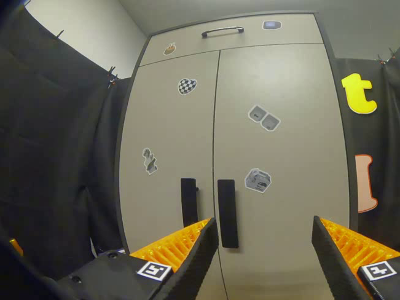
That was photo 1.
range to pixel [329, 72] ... 30.5 cm
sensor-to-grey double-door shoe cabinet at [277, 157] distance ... 32.3 cm
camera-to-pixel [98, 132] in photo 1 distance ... 123.1 cm
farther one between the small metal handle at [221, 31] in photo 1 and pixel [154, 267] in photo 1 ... the small metal handle at [221, 31] in photo 1
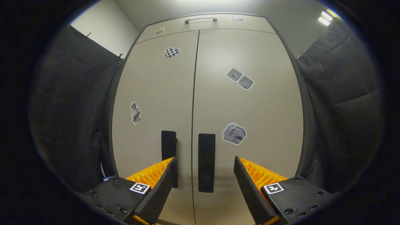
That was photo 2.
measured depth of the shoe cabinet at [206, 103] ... 23.3 cm
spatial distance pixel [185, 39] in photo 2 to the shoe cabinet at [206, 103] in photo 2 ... 23.5 cm
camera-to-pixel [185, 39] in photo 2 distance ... 27.7 cm
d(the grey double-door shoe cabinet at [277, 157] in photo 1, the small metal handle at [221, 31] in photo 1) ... 40.6 cm
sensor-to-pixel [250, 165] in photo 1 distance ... 34.1 cm
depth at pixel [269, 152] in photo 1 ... 33.1 cm
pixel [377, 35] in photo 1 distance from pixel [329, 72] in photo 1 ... 226.9 cm
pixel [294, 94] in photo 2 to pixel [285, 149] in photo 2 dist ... 14.2 cm
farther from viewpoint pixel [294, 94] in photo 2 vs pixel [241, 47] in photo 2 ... pixel [241, 47] in photo 2
